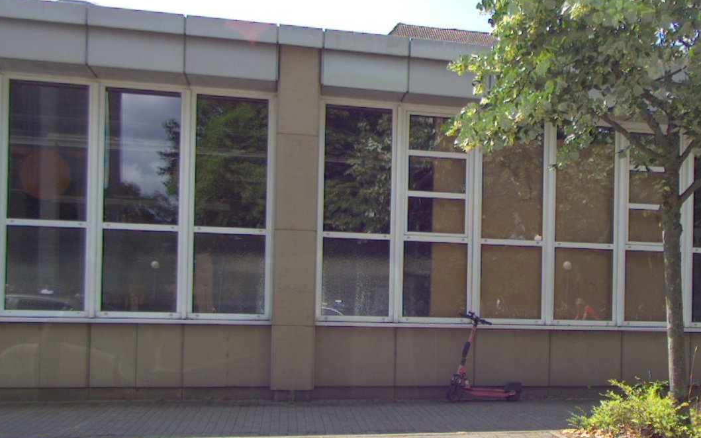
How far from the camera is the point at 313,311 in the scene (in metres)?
9.28

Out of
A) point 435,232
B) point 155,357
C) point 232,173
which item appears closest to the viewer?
point 155,357

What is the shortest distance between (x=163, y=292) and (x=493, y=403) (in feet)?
16.7

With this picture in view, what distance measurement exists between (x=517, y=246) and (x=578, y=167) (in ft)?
5.23

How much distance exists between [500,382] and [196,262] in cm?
457

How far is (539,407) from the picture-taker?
8.04 m

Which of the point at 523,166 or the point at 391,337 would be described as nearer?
the point at 391,337

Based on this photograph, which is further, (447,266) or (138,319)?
(447,266)

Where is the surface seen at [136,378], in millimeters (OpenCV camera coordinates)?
(-2830, 2042, 8802)

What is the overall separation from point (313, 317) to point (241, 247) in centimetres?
137

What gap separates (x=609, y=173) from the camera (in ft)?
32.4

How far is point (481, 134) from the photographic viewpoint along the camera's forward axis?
5939 millimetres

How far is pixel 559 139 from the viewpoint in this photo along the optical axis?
6.71 metres

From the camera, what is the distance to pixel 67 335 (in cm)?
876

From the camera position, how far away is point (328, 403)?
827 cm

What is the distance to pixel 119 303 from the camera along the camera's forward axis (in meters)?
10.2

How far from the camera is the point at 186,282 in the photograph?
9231 millimetres

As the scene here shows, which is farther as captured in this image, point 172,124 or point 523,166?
point 523,166

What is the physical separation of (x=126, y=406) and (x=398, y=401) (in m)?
3.36

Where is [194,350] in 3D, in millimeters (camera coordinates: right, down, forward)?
(-2093, 1709, 8881)

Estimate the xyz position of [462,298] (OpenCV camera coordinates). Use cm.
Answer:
(166, 113, 951)

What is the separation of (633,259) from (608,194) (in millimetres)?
1078

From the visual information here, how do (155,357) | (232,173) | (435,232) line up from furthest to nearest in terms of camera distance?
(232,173), (435,232), (155,357)
